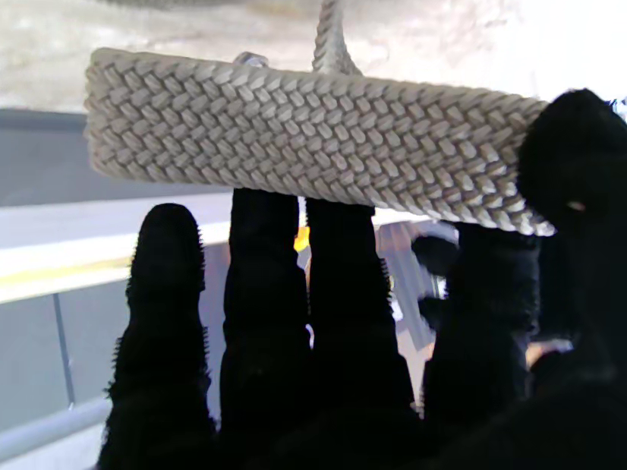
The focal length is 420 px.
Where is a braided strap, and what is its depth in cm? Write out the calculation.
Position in the image: (358, 140)
Edges: (313, 196), (330, 74)
Size in the image = √((330 - 313)² + (196 - 74)²) = 123 px
Physical size ≈ 3.0 cm
Distance = focal length × physical size / size in the image = 420 × 3.0 / 123 = 10.2 cm
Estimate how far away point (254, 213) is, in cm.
10.9
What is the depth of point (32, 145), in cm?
34.0
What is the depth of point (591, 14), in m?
0.36
